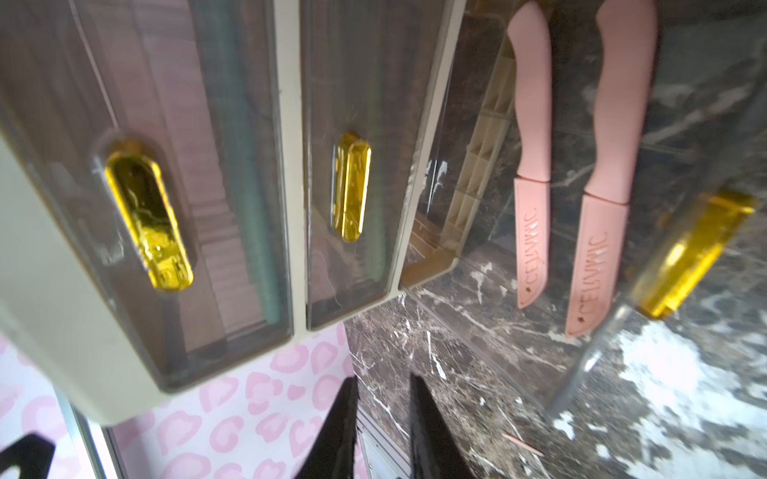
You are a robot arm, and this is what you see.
Prompt: Does the direction the gripper faces take it within 4 cm of the gold handle seen at x=134, y=177? Answer yes or no.
Response: No

Prompt: up or down in the picture so the gripper points at the salmon pink fruit knife seen at x=627, y=20
Response: Up

Prompt: how much left or right till im lined up with the salmon pink fruit knife seen at x=627, y=20
No need to be exact.
Response: Right by 11 cm

